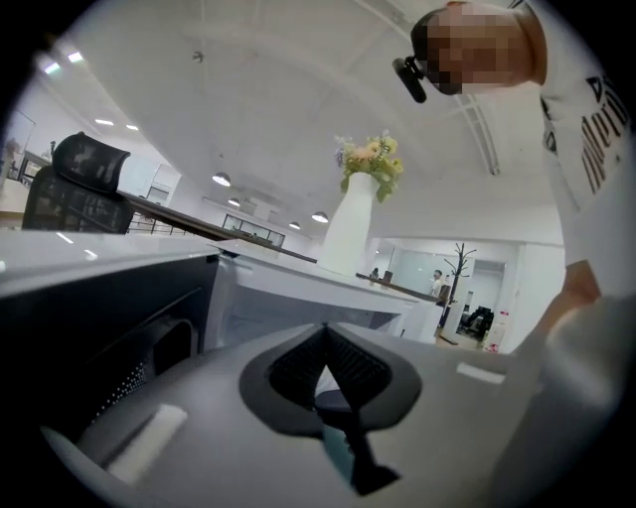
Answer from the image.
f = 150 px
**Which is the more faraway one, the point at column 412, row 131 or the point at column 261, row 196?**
The point at column 261, row 196

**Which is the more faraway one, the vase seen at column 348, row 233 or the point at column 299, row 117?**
The point at column 299, row 117

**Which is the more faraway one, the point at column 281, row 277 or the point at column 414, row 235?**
The point at column 414, row 235

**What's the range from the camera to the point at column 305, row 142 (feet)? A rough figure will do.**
9 feet

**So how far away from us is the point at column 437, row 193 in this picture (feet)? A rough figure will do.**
8 feet

